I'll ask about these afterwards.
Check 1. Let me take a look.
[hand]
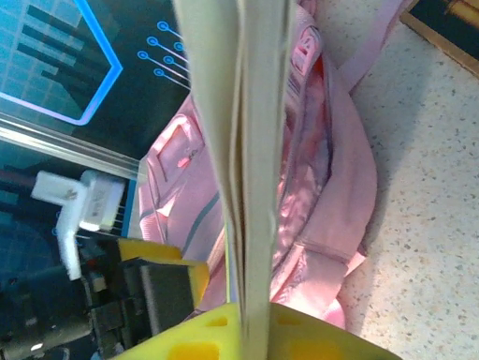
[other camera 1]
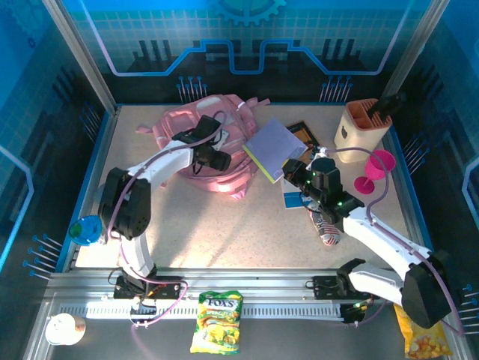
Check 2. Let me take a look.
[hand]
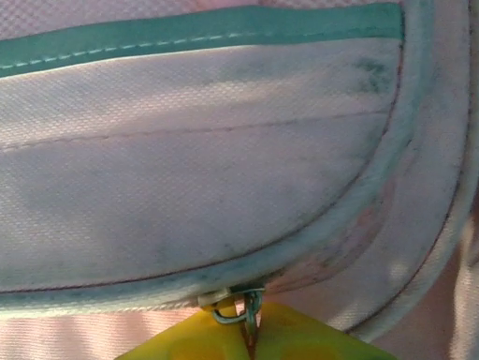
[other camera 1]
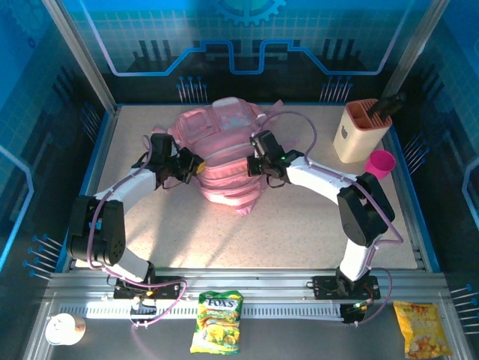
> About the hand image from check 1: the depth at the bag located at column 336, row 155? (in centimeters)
29.7
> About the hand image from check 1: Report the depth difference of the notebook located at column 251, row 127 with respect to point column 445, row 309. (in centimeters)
-18.3
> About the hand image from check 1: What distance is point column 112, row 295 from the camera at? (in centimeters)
26.3
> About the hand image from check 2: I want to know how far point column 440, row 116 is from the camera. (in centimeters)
8.9
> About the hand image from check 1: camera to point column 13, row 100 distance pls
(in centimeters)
73.4
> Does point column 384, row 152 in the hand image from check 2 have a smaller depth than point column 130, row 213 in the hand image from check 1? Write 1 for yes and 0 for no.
1
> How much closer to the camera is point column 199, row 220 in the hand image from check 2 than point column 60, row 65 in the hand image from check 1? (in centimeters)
57.0
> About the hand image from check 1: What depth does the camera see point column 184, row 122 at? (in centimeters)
57.5
